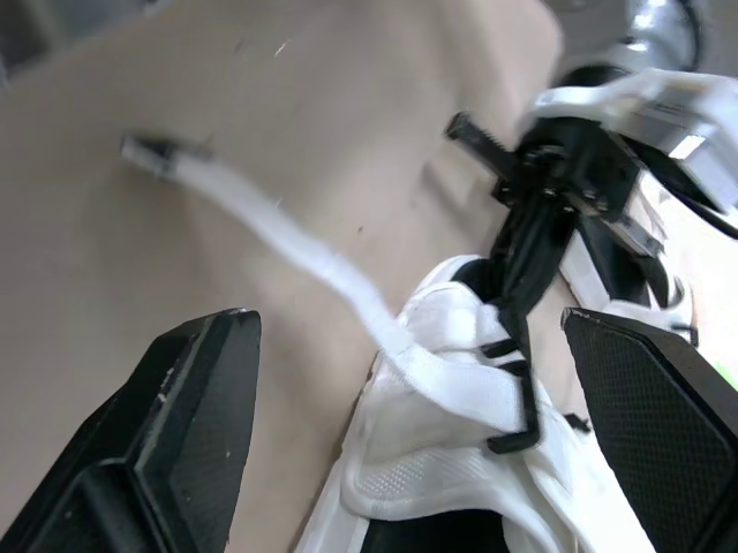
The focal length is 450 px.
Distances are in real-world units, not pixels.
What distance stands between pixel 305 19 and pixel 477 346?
0.176 m

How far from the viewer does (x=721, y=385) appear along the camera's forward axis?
0.067m

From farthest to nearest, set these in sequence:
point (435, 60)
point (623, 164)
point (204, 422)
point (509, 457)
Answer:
1. point (435, 60)
2. point (623, 164)
3. point (509, 457)
4. point (204, 422)

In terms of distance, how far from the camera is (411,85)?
10.23 inches

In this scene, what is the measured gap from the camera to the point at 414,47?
26.8cm

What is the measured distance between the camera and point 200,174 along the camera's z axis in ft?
0.534

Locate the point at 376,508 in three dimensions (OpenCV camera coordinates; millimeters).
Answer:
(2, 74, 145)

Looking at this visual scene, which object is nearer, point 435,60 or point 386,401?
point 386,401

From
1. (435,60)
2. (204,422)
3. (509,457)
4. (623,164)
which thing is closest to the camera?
(204,422)

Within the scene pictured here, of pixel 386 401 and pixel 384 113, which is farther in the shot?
pixel 384 113

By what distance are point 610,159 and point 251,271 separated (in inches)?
6.20

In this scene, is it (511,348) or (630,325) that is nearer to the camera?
(630,325)

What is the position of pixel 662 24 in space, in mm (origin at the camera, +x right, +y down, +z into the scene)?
(135, -118, 207)

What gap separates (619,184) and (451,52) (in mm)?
154

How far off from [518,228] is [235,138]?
12.9 centimetres

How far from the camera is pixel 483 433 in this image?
0.444 ft

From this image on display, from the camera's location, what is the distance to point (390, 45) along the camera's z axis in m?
0.255

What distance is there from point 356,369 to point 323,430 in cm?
3.1

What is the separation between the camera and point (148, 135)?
150mm

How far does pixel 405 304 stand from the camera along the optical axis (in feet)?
0.692

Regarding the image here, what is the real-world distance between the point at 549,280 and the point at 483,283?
0.098 ft

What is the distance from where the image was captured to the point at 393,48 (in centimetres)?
25.6

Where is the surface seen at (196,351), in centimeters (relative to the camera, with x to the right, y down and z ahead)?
(-2.8, 1.1, 7.2)
